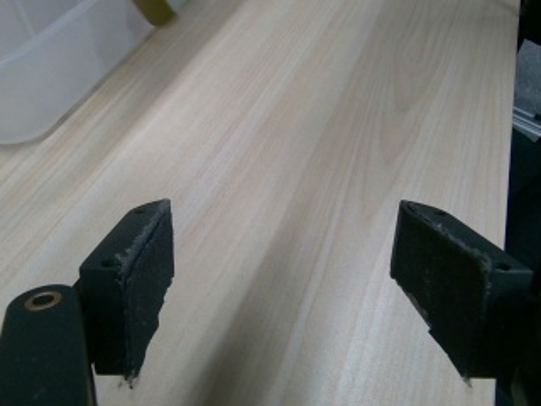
(1) Check whether the distance from the camera to point (298, 334) is below 7.4 centimeters. True or false?
Solution: false
(2) How far does the camera sit from point (371, 175)? Answer in centimetres.
Solution: 19.5 centimeters
(3) What depth does the camera see point (428, 168) at? Answer in centimetres.
Solution: 20.5 centimeters
(4) Point (218, 359) and point (174, 61): which one is nearer to the camera?
Solution: point (218, 359)
(5) Which is farther from the spot the photo was taken from, point (443, 180) or point (437, 279)?
Solution: point (443, 180)
(6) how far between point (437, 279) and point (298, 334)
Answer in centimetres.
Solution: 7.5 centimeters
(7) Estimate, in the real 3D scene, the distance from point (443, 180) to point (428, 168). Answer in centimetres.
Solution: 1.0 centimeters
